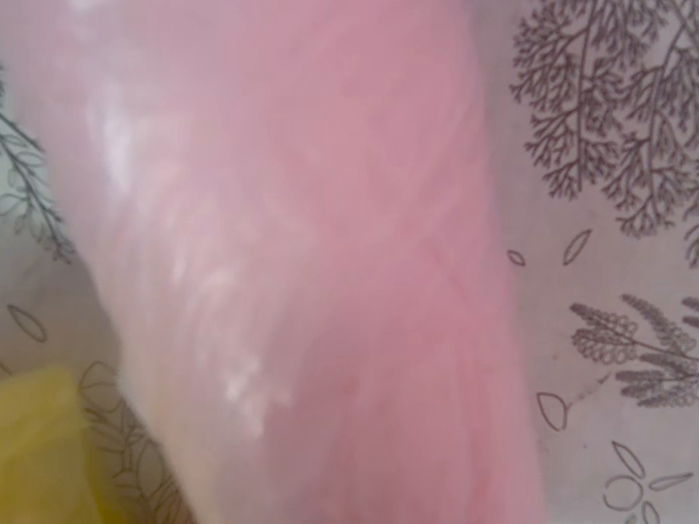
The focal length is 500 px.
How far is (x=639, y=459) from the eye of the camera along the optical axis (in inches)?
3.92

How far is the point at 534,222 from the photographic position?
0.095 m

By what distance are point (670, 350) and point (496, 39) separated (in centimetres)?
6.7

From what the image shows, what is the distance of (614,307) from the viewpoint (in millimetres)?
95

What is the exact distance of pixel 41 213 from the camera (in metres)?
0.100

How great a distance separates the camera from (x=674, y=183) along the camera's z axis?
0.299 ft

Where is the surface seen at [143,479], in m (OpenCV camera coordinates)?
(-0.042, 0.042, 0.106)

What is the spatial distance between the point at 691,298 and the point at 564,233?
0.029 metres

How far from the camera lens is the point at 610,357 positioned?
9.7 cm

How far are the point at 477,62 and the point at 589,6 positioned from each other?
0.073 ft

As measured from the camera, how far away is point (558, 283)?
96mm

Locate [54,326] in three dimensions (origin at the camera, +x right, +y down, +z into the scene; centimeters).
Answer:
(-5.7, 1.2, 10.3)

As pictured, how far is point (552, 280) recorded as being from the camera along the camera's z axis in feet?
0.315

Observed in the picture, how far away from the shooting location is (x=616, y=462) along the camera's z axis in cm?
10.0

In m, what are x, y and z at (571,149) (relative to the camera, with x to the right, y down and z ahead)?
(0.042, -0.020, 0.092)
